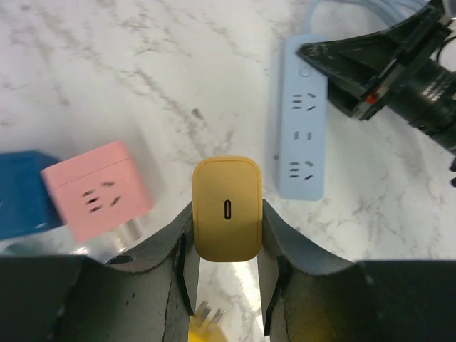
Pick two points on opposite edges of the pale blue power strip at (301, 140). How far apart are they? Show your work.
Actual size ≈ 17.6 cm
Edges: (300, 199), (305, 33)
Apparent size = sqrt((305 - 300)^2 + (199 - 33)^2) = 166 px
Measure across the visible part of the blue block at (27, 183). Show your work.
Actual size ≈ 5.7 cm
Edges: (25, 151), (31, 234)
Apparent size = sqrt((31 - 25)^2 + (234 - 151)^2) = 83 px
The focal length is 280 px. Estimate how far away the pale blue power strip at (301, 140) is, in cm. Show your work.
Distance from the camera = focal length * actual size / apparent size = 280 * 17.6 / 166 = 29.7 cm
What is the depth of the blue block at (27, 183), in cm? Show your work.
Distance from the camera = focal length * actual size / apparent size = 280 * 5.7 / 83 = 19.2 cm
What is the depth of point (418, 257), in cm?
34.6
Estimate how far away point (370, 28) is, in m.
0.35
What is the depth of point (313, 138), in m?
0.28
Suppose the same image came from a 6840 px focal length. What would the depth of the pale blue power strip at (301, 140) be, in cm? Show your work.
Distance from the camera = focal length * actual size / apparent size = 6840 * 17.6 / 166 = 725.2 cm
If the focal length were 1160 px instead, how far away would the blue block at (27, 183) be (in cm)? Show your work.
Distance from the camera = focal length * actual size / apparent size = 1160 * 5.7 / 83 = 79.7 cm
